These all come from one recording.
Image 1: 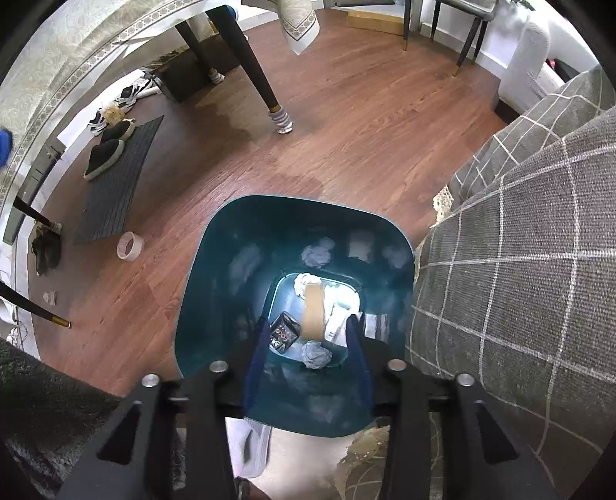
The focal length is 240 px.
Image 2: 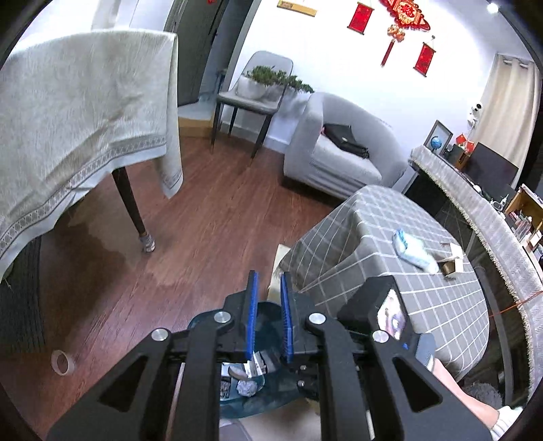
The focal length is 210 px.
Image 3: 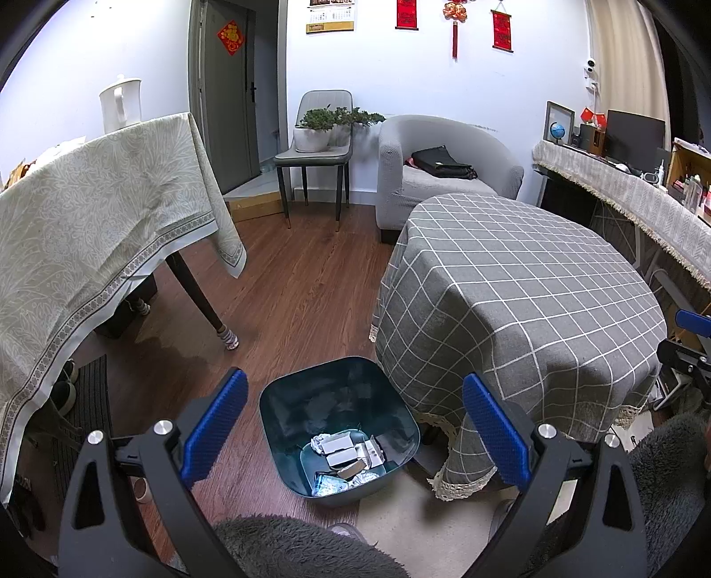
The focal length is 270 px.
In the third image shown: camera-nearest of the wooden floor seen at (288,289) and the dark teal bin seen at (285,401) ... The dark teal bin.
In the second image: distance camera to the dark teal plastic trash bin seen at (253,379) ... 49.3 cm.
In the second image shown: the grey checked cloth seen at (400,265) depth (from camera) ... 26.8 cm.
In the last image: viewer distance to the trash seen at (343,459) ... 53.5 cm.
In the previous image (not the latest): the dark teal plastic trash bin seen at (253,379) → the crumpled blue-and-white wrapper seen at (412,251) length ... 54.6 cm.
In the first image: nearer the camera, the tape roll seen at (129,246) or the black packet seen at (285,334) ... The black packet.
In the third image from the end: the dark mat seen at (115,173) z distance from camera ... 68.1 cm.
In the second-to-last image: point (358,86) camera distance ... 128.5 cm.
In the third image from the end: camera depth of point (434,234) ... 15.7 cm.
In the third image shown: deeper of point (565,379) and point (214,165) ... Point (214,165).
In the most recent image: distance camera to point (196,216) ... 49.1 cm.
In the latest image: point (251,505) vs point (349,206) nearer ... Point (251,505).
